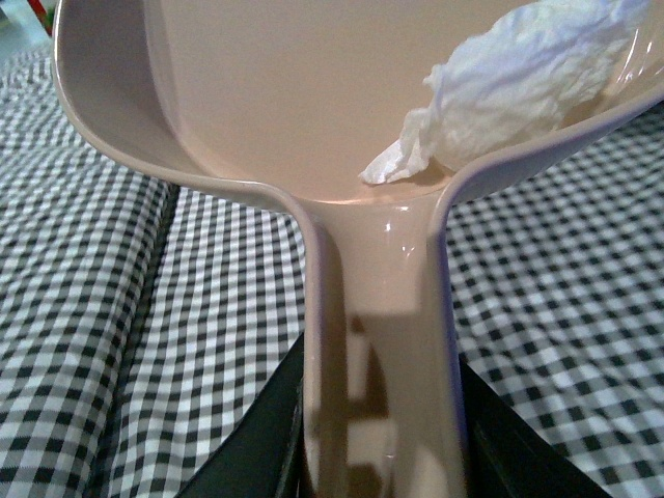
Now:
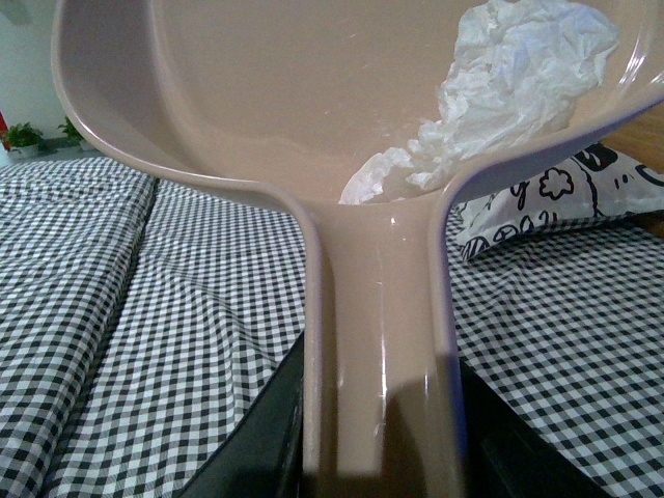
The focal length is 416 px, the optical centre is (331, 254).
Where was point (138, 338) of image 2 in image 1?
[198, 233]
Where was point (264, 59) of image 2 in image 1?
out of view
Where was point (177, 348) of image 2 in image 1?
[243, 243]
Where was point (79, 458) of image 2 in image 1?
[148, 370]
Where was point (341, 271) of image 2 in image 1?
moved
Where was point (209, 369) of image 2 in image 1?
[281, 269]
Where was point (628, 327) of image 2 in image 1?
out of view
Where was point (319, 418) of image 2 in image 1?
moved
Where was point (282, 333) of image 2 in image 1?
hidden
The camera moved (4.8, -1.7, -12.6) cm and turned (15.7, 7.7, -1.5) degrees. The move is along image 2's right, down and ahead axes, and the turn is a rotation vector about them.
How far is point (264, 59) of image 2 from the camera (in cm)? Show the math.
Match in image 1: out of view, so can't triangulate
Depth ~ 18.5 cm
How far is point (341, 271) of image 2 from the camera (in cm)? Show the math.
Match in image 1: it moved, so can't triangulate
Depth ~ 8.9 cm
